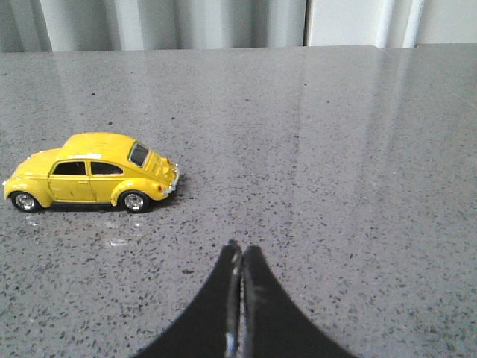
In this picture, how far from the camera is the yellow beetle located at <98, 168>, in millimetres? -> 228
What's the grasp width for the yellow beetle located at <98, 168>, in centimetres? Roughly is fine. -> 5
